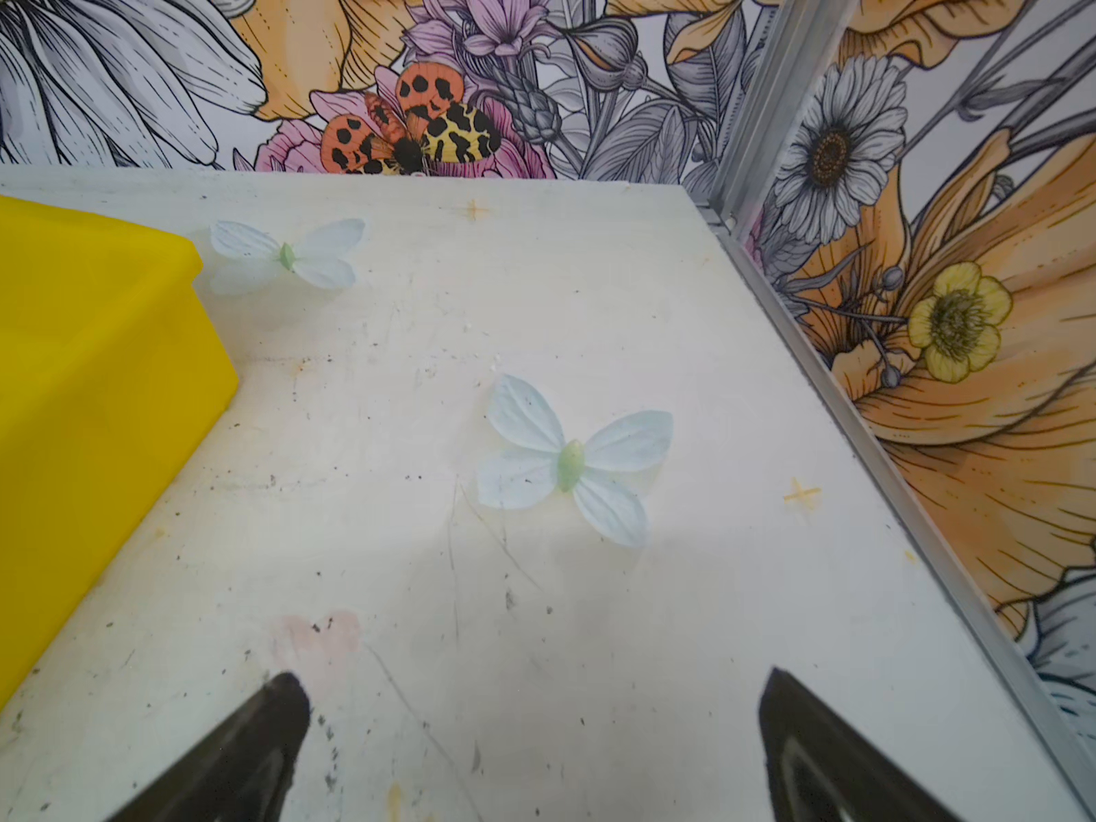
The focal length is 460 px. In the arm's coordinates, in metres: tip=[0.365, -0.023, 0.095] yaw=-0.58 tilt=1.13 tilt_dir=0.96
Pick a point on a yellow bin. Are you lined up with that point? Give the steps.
Yellow bin: pixel (47, 323)
Going straight down, the gripper lands at: (506, 746)
Gap right in the picture ≈ -0.241 m
Gap up in the picture ≈ 0.169 m
Picture right, in the arm's axes = (cos(yaw), sin(yaw)) = (cos(-0.58), sin(-0.58)) = (0.836, -0.548)
Picture up, in the arm's axes = (-sin(yaw), cos(yaw)) = (0.548, 0.836)
Move = gap right · picture right + gap up · picture up = -0.241 · (0.836, -0.548) + 0.169 · (0.548, 0.836) = (-0.109, 0.273) m
Goal = tip + move = (0.365, -0.023) + (-0.109, 0.273) = (0.256, 0.250) m
Distance to move = √((-0.109)² + 0.273²) = 0.294 m
Lined up (within 0.02 m)? 0.294 ≥ 0.02, so no
